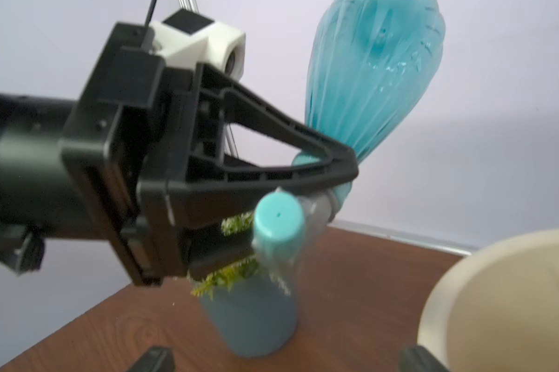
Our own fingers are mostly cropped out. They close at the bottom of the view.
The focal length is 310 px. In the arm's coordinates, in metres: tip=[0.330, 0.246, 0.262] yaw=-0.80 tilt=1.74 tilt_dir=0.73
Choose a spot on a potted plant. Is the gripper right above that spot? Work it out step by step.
Potted plant: pixel (250, 318)
Going straight down, the gripper lands: below the image
Error right in the image ≈ -0.067 m
Error up in the image ≈ 0.239 m
Image right, in the arm's axes = (cos(yaw), sin(yaw)) = (cos(-0.80), sin(-0.80)) = (0.697, -0.717)
Image up, in the arm's axes = (-sin(yaw), cos(yaw)) = (0.717, 0.697)
Move = error right × image right + error up × image up = -0.067 × (0.697, -0.717) + 0.239 × (0.717, 0.697) = (0.125, 0.215) m
Goal = tip + move = (0.330, 0.246) + (0.125, 0.215) = (0.455, 0.461) m
Distance to move = √(0.125² + 0.215²) = 0.249 m
Lined up (within 0.02 m)? 0.249 ≥ 0.02, so no
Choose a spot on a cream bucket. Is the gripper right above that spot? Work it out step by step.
Cream bucket: pixel (488, 272)
Going straight down, the gripper lands: below the image
Error right in the image ≈ 0.123 m
Error up in the image ≈ 0.102 m
Image right, in the arm's axes = (cos(yaw), sin(yaw)) = (cos(-0.80), sin(-0.80)) = (0.697, -0.717)
Image up, in the arm's axes = (-sin(yaw), cos(yaw)) = (0.717, 0.697)
Move = error right × image right + error up × image up = 0.123 × (0.697, -0.717) + 0.102 × (0.717, 0.697) = (0.159, -0.017) m
Goal = tip + move = (0.330, 0.246) + (0.159, -0.017) = (0.489, 0.229) m
Distance to move = √(0.159² + (-0.017)²) = 0.160 m
Lined up (within 0.02 m)? 0.160 ≥ 0.02, so no
